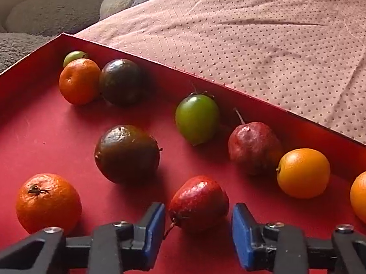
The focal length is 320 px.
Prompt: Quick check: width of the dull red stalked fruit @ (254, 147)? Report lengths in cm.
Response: 3.5

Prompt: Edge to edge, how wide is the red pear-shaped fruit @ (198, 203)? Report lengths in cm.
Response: 2.6

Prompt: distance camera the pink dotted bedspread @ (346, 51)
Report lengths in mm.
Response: 286

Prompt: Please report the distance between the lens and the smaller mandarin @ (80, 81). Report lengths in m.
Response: 0.241

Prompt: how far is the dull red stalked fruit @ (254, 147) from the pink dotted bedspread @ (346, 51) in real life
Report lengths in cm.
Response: 18.1

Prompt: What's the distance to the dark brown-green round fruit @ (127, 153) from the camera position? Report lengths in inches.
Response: 7.2

